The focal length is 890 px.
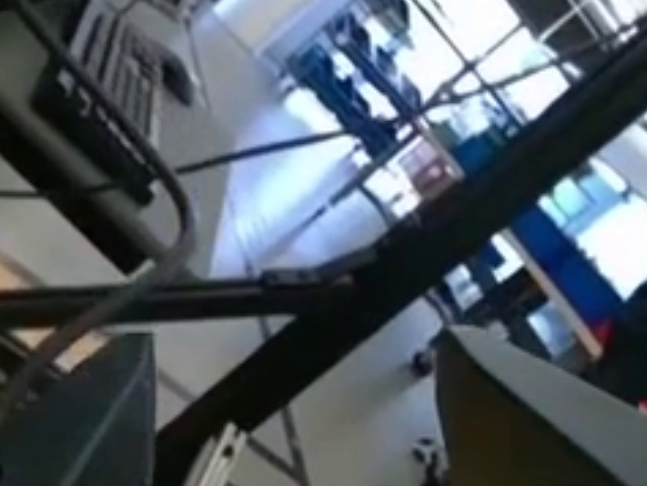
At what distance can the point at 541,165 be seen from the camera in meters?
0.570

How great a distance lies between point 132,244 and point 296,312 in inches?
12.54

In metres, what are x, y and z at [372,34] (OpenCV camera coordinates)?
(0.261, -1.185, 5.037)

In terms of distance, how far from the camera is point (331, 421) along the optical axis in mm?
3735

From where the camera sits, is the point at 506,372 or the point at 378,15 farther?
the point at 378,15

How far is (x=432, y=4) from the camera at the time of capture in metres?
4.999

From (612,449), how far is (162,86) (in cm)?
123.1

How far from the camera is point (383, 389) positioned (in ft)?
15.209

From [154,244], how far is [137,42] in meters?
0.437

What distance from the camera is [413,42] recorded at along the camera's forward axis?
198.27 inches

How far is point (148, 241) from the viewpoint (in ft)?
2.825

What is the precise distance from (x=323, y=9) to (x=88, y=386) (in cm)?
513.9

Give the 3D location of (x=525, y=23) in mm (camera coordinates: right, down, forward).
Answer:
(1084, -1207, 4961)

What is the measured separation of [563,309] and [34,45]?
3997 mm

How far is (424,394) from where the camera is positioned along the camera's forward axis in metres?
5.184

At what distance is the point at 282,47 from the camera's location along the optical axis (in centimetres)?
510.5

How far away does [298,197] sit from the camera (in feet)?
14.745

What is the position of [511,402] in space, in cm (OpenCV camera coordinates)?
(1.8, 1.5, 8.9)

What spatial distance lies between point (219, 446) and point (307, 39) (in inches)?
182.55
